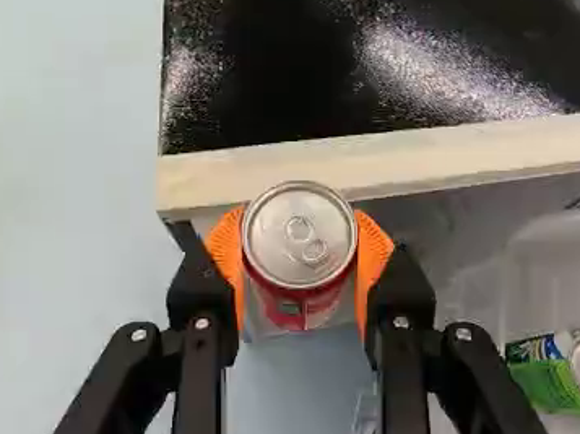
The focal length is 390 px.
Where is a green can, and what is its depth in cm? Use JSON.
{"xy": [569, 371], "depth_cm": 30.5}
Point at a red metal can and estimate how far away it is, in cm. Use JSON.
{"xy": [298, 228], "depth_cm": 18.7}
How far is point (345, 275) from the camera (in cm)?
17.8
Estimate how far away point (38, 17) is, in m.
1.564
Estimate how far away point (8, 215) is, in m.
1.116
